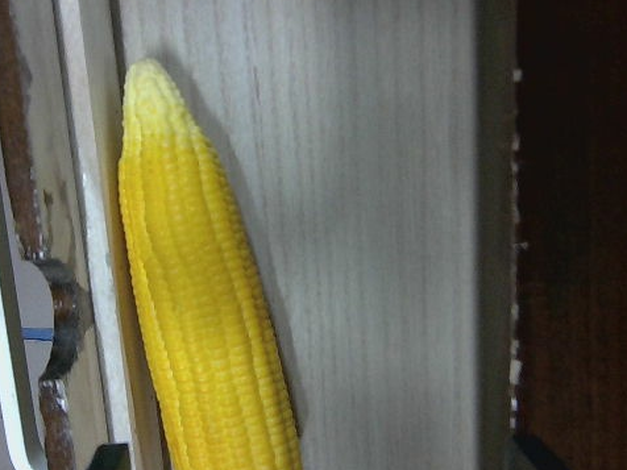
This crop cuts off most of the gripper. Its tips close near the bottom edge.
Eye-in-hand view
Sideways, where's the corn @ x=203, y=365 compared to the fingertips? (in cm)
Left: 3.0 centimeters.
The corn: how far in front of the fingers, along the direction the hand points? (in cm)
1.4 centimeters.
